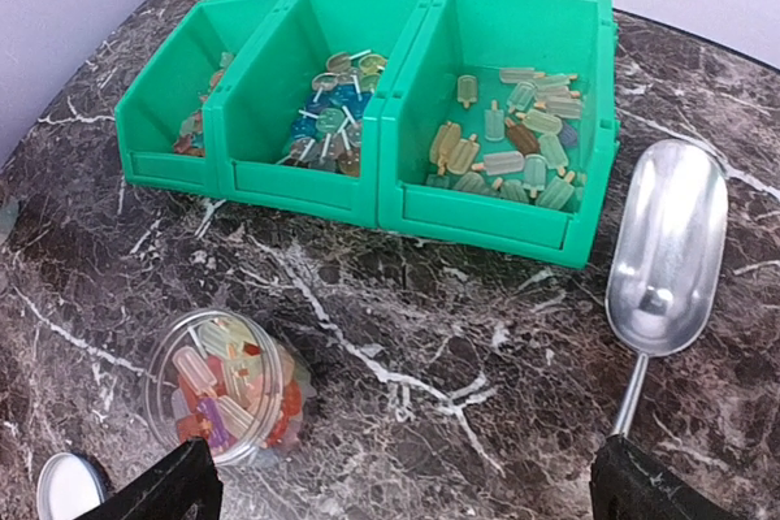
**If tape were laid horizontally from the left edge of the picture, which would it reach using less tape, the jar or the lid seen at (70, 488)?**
the lid

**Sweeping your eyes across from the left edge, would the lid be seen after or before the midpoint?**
before

